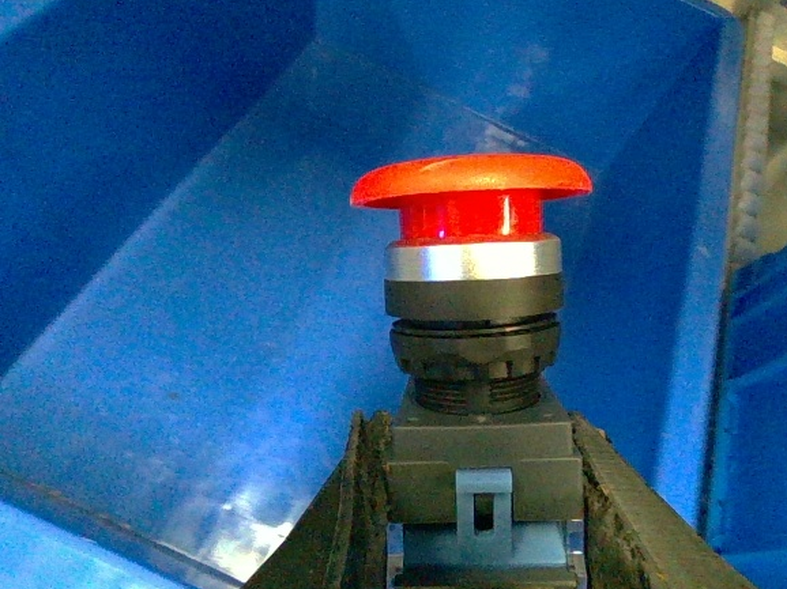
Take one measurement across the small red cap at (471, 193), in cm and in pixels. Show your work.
Actual span: about 1.3 cm
Endpoints: (470, 156), (473, 240)
Span in the image = sqrt((473 - 470)^2 + (240 - 156)^2) = 84 px
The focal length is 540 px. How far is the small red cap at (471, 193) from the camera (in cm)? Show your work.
Depth = focal length * actual span / span in the image = 540 * 1.3 / 84 = 8.4 cm
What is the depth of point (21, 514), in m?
0.155
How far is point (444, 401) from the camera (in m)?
0.088
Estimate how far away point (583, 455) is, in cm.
8.4
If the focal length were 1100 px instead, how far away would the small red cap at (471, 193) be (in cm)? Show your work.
Depth = focal length * actual span / span in the image = 1100 * 1.3 / 84 = 17.0 cm
